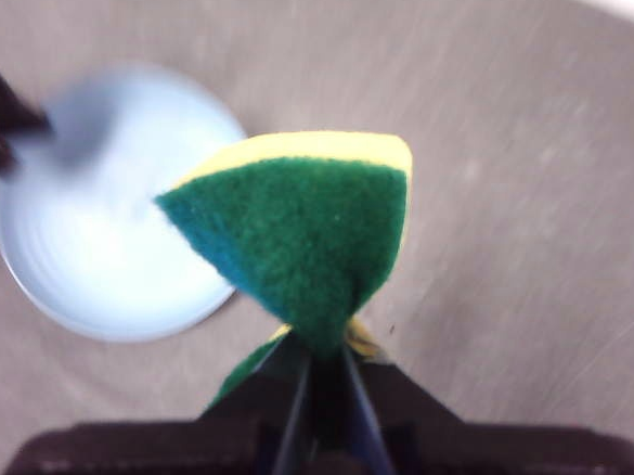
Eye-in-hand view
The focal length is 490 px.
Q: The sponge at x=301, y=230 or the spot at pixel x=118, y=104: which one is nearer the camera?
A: The sponge at x=301, y=230.
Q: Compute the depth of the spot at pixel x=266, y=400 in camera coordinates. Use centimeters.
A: 8.6cm.
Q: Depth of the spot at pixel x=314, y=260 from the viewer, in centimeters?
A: 11.0cm.
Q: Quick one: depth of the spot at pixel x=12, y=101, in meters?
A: 0.374m.
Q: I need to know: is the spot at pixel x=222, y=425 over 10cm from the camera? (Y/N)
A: N.
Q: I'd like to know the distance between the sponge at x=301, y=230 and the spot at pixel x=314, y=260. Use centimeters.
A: 0.7cm.
